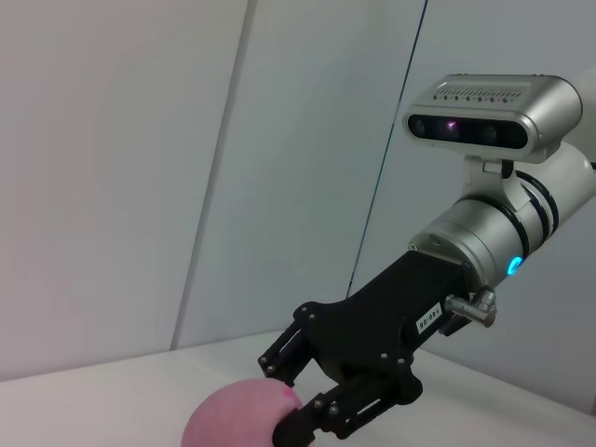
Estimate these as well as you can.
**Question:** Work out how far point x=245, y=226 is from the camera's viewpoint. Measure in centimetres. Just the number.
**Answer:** 68.0

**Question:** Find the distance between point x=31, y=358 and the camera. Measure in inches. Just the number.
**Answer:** 19.2

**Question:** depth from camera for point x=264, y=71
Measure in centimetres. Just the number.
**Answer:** 63.8

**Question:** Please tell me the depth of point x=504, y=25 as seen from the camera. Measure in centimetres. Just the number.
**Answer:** 86.7

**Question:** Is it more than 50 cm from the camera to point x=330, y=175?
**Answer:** Yes

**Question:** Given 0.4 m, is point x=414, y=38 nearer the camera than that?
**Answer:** No

